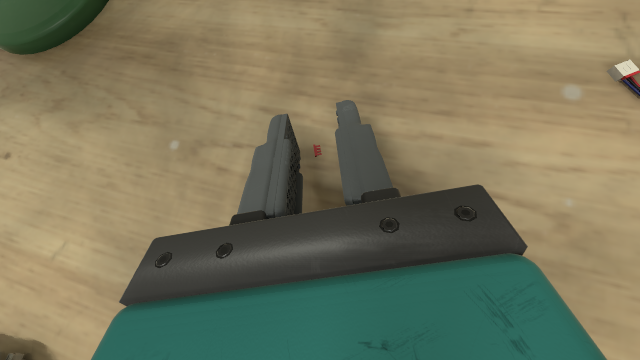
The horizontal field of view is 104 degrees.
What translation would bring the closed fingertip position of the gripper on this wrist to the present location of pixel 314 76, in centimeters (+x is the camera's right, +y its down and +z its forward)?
(-0.2, -5.1, 4.8)

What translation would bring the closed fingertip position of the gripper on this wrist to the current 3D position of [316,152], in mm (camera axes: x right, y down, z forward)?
(-1, 11, 30)

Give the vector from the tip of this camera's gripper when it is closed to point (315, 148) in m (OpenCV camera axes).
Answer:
(-0.001, 0.008, 0.030)

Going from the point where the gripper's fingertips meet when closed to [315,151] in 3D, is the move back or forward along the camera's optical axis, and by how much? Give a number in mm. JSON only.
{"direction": "forward", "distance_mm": 30}

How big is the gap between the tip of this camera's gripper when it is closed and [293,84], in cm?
7.0

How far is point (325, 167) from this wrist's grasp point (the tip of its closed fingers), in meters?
0.04

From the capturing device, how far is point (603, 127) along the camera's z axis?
15.6 cm

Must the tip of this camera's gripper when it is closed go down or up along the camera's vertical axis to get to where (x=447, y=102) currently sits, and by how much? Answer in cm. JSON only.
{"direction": "up", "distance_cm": 2.4}

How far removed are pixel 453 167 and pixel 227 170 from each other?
0.16m

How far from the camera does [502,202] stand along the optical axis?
155 mm

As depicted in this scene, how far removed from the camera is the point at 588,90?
0.16m

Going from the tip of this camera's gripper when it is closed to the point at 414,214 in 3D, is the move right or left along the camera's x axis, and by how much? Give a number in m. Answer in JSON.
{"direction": "right", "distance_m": 0.025}

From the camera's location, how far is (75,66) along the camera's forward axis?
0.24 m

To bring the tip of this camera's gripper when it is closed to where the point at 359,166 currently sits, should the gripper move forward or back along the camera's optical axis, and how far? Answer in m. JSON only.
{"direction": "back", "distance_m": 0.056}

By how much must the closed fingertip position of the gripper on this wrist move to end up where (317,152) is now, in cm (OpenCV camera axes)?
(0.0, 1.1, 3.1)

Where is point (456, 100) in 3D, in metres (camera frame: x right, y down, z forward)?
(0.095, -0.055, 0.175)

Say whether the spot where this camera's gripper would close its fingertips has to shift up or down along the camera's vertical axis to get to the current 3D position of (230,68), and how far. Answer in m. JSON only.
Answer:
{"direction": "up", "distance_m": 0.064}

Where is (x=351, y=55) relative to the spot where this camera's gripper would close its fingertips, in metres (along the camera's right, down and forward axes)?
(0.027, -0.067, 0.047)
